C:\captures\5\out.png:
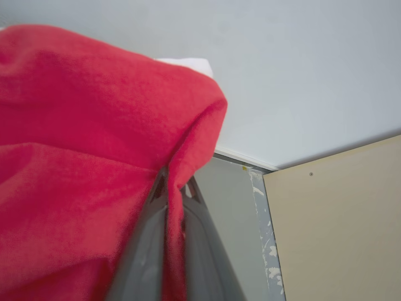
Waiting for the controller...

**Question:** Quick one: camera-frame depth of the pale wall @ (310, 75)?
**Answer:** It's about 0.420 m away.

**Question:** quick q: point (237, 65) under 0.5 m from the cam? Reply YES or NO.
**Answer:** YES

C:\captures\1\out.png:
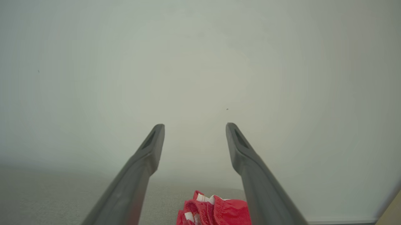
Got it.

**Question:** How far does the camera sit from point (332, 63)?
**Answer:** Its depth is about 0.447 m.

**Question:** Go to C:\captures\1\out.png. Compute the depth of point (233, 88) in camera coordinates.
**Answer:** I'd estimate 0.477 m.

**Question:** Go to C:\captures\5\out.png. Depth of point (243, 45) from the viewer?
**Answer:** It's 0.355 m away.

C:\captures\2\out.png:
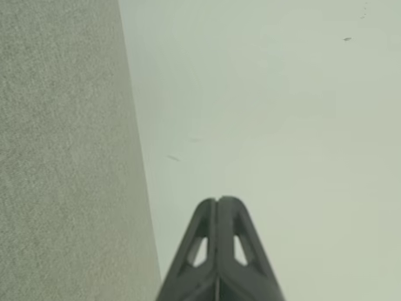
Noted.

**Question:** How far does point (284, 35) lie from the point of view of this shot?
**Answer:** About 0.461 m.

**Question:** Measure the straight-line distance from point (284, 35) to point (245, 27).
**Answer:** 0.042 m

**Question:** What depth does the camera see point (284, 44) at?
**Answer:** Close to 0.461 m.

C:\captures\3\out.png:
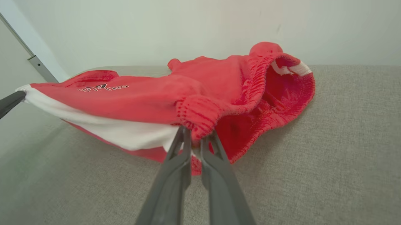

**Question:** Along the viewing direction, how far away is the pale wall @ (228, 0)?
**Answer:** Roughly 0.419 m from the viewpoint.

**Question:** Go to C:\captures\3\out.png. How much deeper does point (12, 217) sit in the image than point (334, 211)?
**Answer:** Around 0.099 m deeper.

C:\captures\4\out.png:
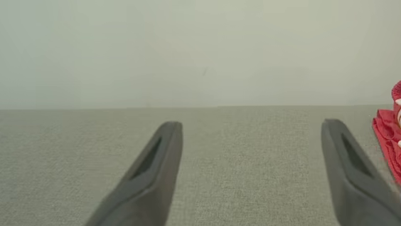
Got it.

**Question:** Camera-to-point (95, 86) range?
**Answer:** 0.728 m or so.

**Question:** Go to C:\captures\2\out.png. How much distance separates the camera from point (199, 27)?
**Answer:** Its depth is about 0.469 m.

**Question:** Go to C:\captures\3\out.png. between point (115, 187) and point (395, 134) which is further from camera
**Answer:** Point (115, 187) is more distant.

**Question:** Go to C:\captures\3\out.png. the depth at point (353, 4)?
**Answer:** 0.328 m, roughly.

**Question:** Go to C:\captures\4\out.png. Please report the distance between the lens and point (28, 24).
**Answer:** Somewhere near 0.704 m.

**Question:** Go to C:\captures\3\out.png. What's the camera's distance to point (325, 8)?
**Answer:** The depth is 0.351 m.

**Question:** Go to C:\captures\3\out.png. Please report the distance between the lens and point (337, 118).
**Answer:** Depth: 0.191 m.

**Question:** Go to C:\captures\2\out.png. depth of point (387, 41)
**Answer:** 0.446 m from the camera.

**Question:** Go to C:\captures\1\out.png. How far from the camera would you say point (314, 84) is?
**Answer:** Its depth is about 0.475 m.

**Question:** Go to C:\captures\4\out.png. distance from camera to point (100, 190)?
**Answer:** Roughly 0.348 m from the viewpoint.

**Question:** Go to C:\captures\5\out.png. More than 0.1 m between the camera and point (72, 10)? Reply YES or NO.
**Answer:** YES

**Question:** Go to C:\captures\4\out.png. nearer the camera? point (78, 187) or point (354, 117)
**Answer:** Point (78, 187) is in front.

